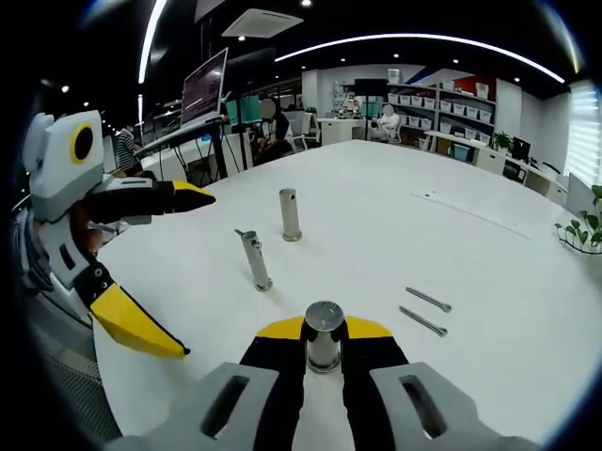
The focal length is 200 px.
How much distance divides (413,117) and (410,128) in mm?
296

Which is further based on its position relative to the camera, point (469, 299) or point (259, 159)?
point (259, 159)

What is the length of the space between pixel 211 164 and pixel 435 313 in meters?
2.337

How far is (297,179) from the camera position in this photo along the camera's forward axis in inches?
17.59

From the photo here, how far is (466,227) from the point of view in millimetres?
259

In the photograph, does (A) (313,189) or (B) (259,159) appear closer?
(A) (313,189)

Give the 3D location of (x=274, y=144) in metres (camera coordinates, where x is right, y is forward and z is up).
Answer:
(-0.444, 2.101, 0.980)

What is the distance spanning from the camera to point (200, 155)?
1.511 metres

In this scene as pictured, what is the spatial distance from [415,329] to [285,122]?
243.6 cm

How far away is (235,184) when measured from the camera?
1.477 feet

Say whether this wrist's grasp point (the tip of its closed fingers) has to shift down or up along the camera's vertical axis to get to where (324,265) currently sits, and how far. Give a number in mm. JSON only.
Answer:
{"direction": "up", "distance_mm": 24}

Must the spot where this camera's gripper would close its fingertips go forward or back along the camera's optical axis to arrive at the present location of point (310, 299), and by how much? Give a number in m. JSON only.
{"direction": "forward", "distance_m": 0.050}

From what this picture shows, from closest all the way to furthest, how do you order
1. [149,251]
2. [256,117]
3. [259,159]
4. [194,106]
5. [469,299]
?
[469,299]
[149,251]
[194,106]
[256,117]
[259,159]

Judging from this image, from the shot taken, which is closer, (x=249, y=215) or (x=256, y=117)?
(x=249, y=215)

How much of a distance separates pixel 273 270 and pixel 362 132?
13.082 ft

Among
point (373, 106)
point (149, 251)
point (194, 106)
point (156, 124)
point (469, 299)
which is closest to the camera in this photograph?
point (469, 299)

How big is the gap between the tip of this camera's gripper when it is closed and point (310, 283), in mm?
68

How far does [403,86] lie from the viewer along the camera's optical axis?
12.115 ft

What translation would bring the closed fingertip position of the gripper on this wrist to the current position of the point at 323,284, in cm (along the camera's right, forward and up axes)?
(0.6, 6.5, 0.9)

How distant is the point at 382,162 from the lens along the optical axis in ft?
1.902

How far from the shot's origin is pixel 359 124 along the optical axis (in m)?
3.452

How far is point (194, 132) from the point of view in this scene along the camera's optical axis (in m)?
0.445

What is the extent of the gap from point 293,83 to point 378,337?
22.734 feet

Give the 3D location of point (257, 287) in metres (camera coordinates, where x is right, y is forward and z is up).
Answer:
(-0.056, 0.189, -0.057)

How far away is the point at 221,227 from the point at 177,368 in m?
0.219

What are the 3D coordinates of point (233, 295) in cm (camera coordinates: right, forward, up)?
(-7.9, 17.9, -6.5)

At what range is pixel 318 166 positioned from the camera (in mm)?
535
